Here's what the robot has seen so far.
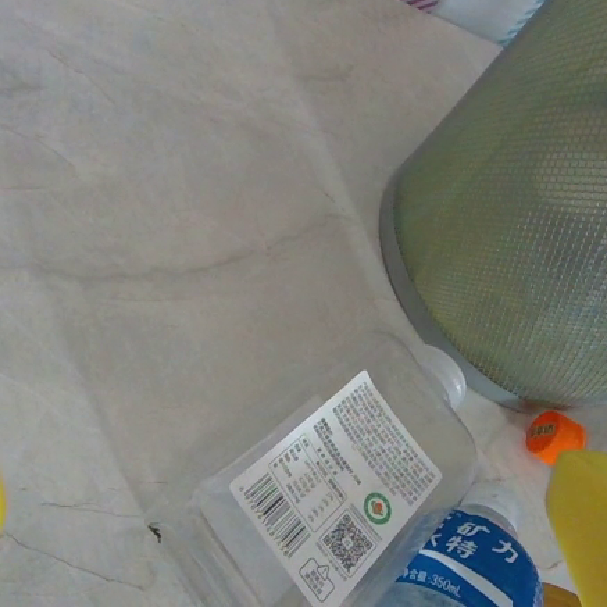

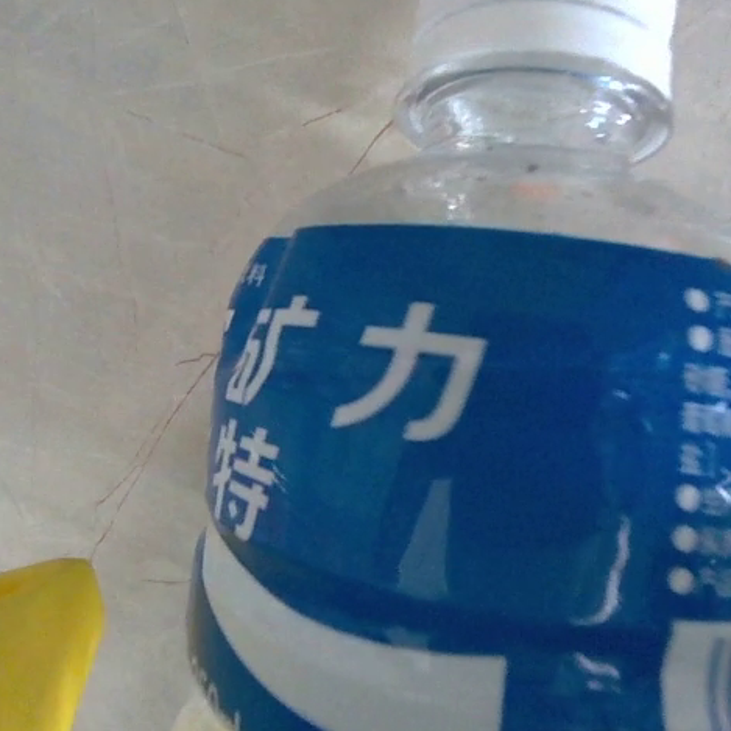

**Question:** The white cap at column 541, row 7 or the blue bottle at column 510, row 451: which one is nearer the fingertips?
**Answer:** blue bottle

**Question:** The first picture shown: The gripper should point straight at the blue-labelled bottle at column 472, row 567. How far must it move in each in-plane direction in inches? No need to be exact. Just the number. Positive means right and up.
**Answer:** [3, -5]

